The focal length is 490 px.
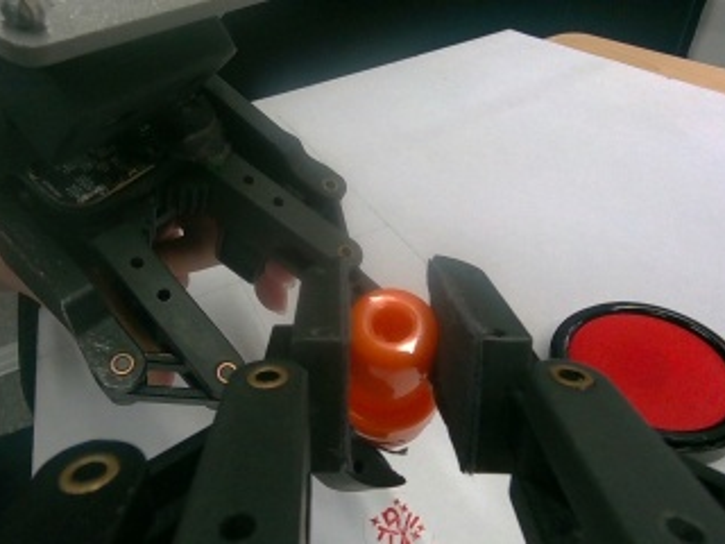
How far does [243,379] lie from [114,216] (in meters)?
0.07

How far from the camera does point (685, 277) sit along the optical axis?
9.45 inches

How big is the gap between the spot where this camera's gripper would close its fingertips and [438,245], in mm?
169

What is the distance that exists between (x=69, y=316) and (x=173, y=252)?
7.4 cm

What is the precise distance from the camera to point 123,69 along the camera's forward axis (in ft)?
0.30

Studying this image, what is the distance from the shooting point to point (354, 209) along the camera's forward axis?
0.31m

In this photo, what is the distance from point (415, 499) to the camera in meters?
0.17

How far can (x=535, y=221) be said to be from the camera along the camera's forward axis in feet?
0.94

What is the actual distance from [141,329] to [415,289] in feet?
0.52

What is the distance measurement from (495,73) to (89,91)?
0.43 meters

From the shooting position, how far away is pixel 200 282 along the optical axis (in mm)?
270

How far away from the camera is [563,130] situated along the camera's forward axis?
1.194 ft

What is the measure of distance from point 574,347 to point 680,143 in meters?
0.22

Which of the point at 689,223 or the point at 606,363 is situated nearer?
the point at 606,363

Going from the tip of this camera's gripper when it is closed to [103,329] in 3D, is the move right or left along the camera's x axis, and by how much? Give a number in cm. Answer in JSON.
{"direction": "left", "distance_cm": 6.0}

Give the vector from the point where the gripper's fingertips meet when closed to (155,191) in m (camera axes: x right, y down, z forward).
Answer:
(-0.057, -0.027, 0.010)

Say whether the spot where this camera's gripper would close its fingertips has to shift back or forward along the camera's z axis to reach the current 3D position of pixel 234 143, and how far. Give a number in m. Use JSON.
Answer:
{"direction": "forward", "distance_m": 0.031}

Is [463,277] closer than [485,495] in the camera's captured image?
Yes

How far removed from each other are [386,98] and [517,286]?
255 millimetres

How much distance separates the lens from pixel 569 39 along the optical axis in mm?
552

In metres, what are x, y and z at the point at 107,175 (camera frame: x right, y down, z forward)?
(-0.059, -0.022, 0.111)

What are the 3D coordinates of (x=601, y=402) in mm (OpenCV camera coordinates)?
(30, 16, 63)

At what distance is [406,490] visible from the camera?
173mm

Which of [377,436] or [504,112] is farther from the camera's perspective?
[504,112]

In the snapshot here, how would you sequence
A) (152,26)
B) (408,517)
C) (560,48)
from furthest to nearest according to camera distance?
(560,48)
(408,517)
(152,26)

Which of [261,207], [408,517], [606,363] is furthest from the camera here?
[606,363]

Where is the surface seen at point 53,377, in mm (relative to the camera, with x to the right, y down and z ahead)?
(-146, 50, 226)
